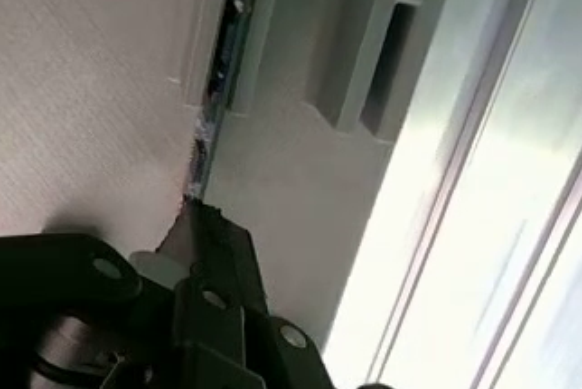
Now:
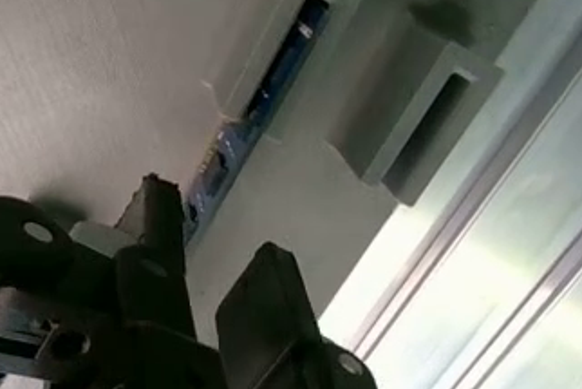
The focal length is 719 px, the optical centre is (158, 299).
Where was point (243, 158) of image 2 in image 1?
[214, 139]
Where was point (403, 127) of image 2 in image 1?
[363, 68]
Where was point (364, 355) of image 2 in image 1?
[406, 297]
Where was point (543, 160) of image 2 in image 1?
[533, 58]
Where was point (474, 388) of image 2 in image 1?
[531, 303]
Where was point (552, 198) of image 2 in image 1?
[555, 93]
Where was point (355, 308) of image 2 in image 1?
[383, 253]
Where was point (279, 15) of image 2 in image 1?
out of view
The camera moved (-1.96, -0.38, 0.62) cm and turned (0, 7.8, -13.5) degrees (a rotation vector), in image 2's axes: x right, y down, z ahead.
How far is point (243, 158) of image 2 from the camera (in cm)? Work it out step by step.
In image 1: (214, 139)
Lens distortion: small
Corrected for the turn = (214, 139) rotated by (0, -7.8, 13.5) degrees = (153, 146)
Parallax in x = 153 - 243 = -90 px
Pixels from centre = 153 - 158 = -5 px
Depth = (focal length · move right - pixels from centre · move ahead) / parallax = (719 · (-1.96) - (-5) · 0.62) / (-90) = (-1409.24 - (-3.1)) / (-90) = -1406.14 / (-90) = 15.6 cm
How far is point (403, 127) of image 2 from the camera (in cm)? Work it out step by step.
In image 1: (363, 68)
Lens distortion: small
Corrected for the turn = (363, 68) rotated by (0, -7.8, 13.5) degrees = (307, 117)
Parallax in x = 307 - 403 = -96 px
Pixels from centre = 307 - 158 = 149 px
Depth = (focal length · move right - pixels from centre · move ahead) / parallax = (719 · (-1.96) - 149 · 0.62) / (-96) = (-1409.24 - 92.38) / (-96) = -1501.62 / (-96) = 15.6 cm
